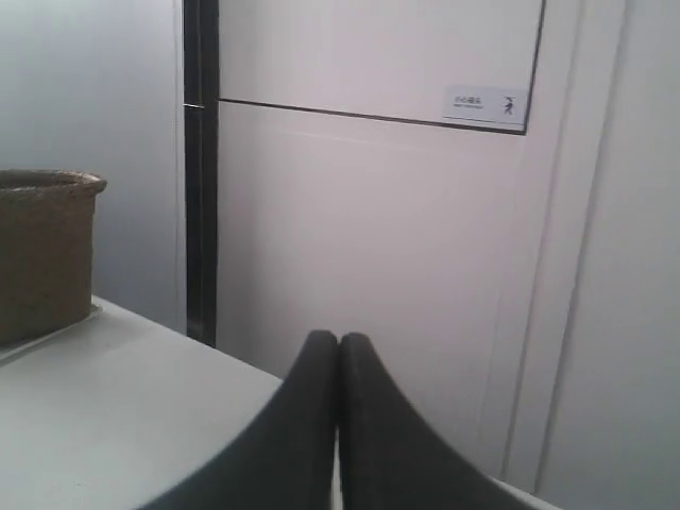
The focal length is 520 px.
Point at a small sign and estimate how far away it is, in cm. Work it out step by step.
Pixel: (485, 103)
Edges: (444, 102), (525, 111)
Size in the image = √((525 − 444)² + (111 − 102)²) = 81 px
Real size ≈ 15.3 cm
Depth = focal length × real size ÷ size in the image = 520 × 15.3 ÷ 81 = 98.2 cm
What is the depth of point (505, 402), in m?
1.039
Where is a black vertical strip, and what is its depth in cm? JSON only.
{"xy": [201, 169], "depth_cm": 135.3}
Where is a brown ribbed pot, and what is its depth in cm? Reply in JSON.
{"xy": [37, 256], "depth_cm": 80.1}
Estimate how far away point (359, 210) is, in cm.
115.7
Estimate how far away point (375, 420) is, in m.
0.080
